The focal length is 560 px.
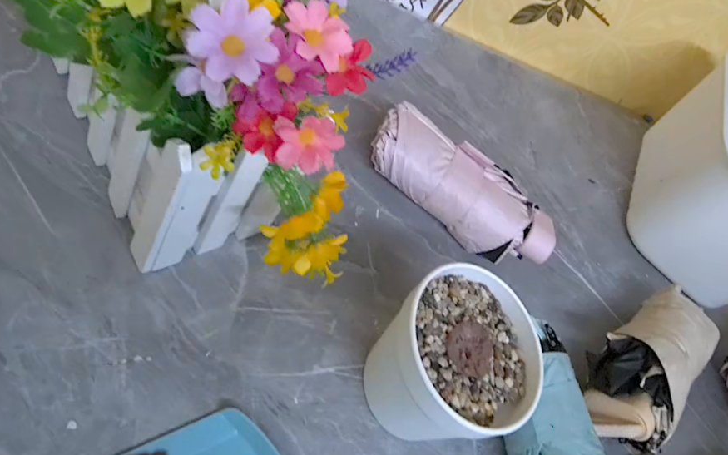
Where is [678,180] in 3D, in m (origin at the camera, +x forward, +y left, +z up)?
(0.530, -0.308, 0.045)

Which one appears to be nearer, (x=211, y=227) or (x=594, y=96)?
(x=211, y=227)

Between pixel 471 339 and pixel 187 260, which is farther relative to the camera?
pixel 187 260

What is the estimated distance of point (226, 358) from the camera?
1.129ft

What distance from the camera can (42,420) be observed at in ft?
0.961

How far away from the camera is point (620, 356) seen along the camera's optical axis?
434 millimetres

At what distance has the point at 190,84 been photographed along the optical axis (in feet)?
0.751

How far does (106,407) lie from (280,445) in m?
0.097

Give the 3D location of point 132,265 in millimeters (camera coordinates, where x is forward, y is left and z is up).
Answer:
(343, 137, -20)

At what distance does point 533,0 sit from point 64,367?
0.551 m

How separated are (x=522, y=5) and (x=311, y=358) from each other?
1.472 feet

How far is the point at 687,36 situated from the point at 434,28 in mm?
321

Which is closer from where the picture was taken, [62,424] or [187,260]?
[62,424]

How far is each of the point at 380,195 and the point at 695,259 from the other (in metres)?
0.325

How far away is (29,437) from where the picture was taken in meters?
0.287

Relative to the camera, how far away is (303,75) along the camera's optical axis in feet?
0.760

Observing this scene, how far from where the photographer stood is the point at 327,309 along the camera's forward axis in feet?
1.275

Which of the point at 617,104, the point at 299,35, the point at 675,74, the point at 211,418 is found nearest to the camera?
the point at 299,35

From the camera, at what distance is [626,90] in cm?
72.1

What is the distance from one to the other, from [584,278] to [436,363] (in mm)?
266

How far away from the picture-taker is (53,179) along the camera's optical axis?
34.3 centimetres

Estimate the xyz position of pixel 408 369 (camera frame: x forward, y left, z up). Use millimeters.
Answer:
(310, -25, -70)

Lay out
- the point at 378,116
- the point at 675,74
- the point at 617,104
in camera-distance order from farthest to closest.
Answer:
the point at 617,104
the point at 675,74
the point at 378,116
